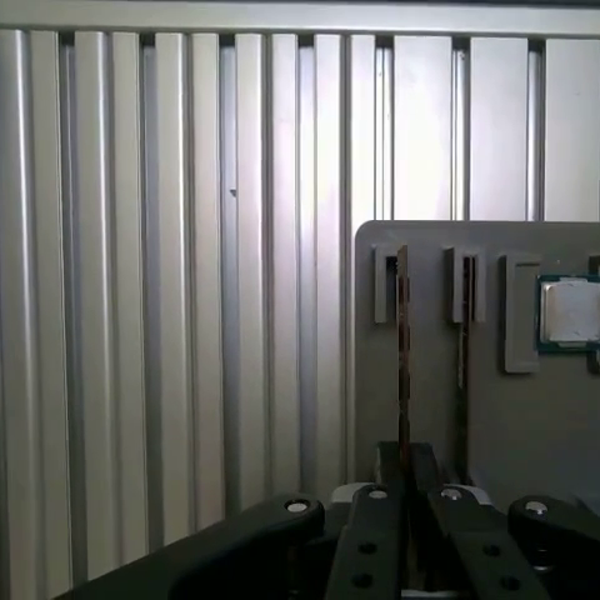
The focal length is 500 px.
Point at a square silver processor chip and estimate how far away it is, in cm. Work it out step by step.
Location: (571, 300)
Edges: (572, 278), (572, 346)
Apparent size = 346 − 278 = 68 px
Actual size ≈ 3.3 cm
Depth = focal length × actual size / apparent size = 500 × 3.3 / 68 = 24.3 cm
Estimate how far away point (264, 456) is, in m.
0.255
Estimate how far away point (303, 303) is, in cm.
25.2
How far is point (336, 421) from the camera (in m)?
0.255
